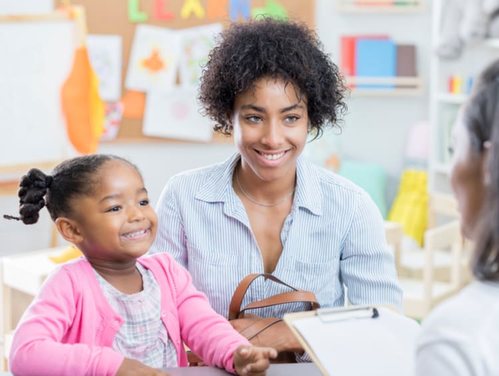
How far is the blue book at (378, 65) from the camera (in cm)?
405.1
